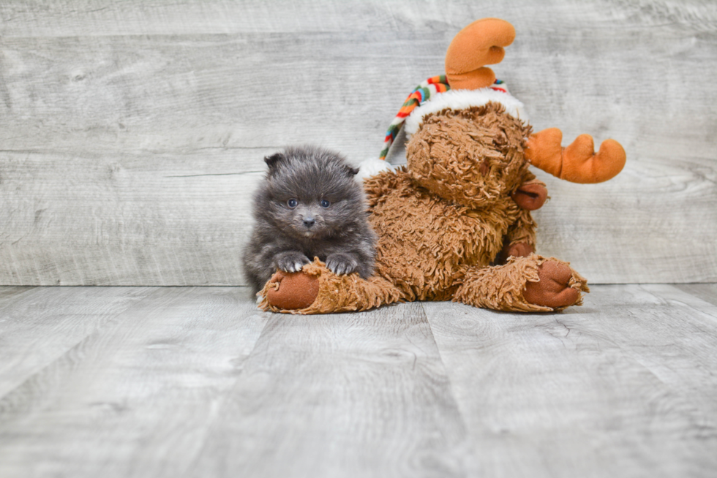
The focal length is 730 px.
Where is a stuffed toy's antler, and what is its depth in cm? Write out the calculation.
Location: (575, 157)
Endpoints: (527, 149), (624, 165)
Span in the image = √((624 − 527)² + (165 − 149)²) = 98 px
True span ≈ 9.9 cm
Depth = focal length × true span ÷ span in the image = 730 × 9.9 ÷ 98 = 73.7 cm
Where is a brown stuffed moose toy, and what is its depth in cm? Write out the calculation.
Location: (461, 199)
Endpoints: (344, 310), (525, 115)
Span in the image = √((525 − 344)² + (310 − 115)²) = 266 px
True span ≈ 27.4 cm
Depth = focal length × true span ÷ span in the image = 730 × 27.4 ÷ 266 = 75.2 cm
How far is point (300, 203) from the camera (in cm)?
71.3
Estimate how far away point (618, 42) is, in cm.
85.9
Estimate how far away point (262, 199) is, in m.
0.727
